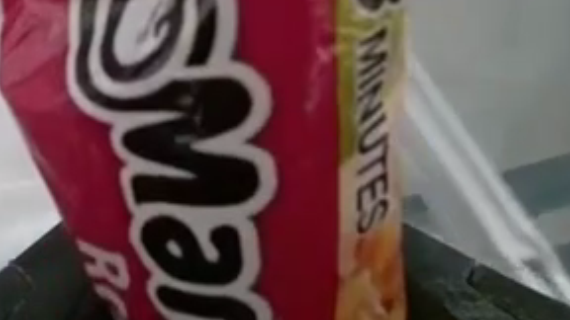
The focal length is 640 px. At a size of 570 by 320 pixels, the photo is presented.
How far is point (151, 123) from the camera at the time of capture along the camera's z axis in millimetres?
56

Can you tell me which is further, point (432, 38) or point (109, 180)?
point (432, 38)

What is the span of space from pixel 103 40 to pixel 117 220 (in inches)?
0.67

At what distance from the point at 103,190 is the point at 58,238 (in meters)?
0.02

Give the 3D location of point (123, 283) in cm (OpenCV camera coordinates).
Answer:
(-1.6, 1.2, 6.3)

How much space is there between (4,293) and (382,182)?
1.55 inches

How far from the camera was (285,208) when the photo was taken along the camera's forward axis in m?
0.06

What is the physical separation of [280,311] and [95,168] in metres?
0.02

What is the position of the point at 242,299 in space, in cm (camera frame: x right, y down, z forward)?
(-0.4, 1.3, 6.3)

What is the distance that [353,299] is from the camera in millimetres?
66

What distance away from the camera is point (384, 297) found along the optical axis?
0.07 m

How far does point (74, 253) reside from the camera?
73mm

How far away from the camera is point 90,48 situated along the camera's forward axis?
54mm

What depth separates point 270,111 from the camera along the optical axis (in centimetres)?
5.6

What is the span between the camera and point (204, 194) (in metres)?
0.06

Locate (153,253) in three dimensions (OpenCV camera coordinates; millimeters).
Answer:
(-13, 9, 61)

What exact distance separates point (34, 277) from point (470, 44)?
302mm

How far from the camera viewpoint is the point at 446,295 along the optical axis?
0.232ft

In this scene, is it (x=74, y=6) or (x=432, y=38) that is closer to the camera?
(x=74, y=6)

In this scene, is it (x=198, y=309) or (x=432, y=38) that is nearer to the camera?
(x=198, y=309)
